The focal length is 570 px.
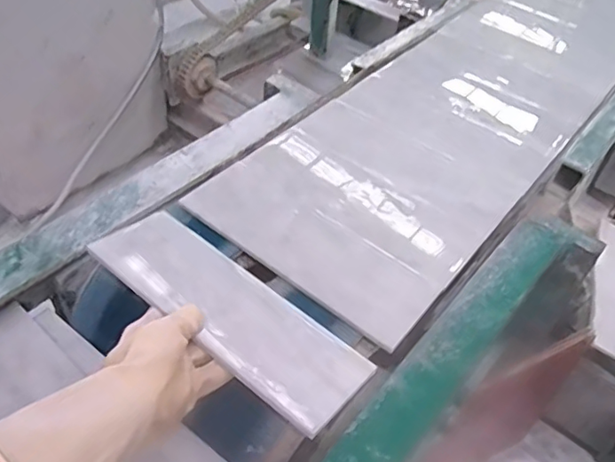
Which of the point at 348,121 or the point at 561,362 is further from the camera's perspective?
the point at 561,362

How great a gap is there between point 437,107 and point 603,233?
1.797ft

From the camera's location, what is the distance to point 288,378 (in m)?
0.511

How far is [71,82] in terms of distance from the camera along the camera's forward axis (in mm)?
1498

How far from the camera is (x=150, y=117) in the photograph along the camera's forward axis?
1.719 metres

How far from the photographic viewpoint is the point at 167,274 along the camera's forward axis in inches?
22.70

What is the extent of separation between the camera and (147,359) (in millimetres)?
448

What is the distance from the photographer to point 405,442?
0.526 m

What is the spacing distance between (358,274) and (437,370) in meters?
0.128

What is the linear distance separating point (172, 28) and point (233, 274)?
80.43 inches

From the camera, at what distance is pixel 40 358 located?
612 millimetres

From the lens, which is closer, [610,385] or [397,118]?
[397,118]

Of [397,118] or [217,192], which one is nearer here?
[217,192]

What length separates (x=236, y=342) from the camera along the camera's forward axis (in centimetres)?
53.2

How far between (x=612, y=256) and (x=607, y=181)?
17.3 cm

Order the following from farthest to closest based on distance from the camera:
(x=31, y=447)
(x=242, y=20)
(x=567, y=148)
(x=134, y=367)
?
(x=242, y=20) > (x=567, y=148) > (x=134, y=367) > (x=31, y=447)

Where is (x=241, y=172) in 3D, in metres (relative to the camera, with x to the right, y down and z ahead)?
(-0.081, -0.072, 0.705)

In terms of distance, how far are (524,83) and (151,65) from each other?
3.572 feet

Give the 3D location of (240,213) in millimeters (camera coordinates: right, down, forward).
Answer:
(-79, -20, 665)

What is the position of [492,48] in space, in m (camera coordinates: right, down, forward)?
(0.320, -0.316, 0.987)

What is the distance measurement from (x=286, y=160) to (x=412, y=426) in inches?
13.84

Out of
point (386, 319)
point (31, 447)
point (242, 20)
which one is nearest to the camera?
point (31, 447)

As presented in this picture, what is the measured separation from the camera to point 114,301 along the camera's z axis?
62.5 centimetres
